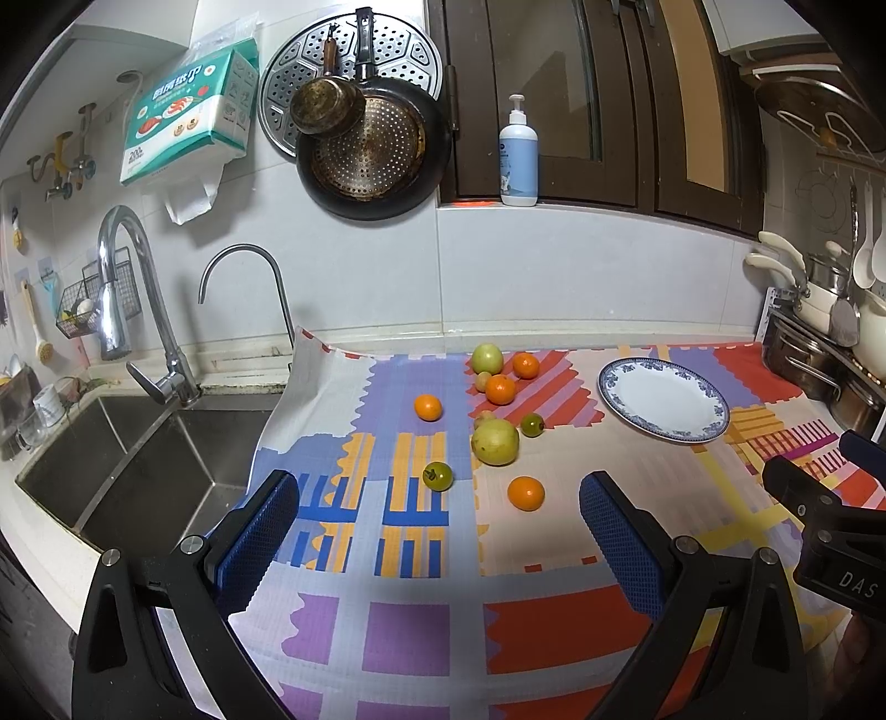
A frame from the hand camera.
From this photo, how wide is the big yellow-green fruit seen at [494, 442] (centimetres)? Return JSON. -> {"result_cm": 4.8}
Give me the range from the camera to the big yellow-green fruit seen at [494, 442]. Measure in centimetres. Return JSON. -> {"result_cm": 32.9}
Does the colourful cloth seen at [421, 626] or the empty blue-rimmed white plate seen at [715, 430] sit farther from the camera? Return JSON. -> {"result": "empty blue-rimmed white plate"}
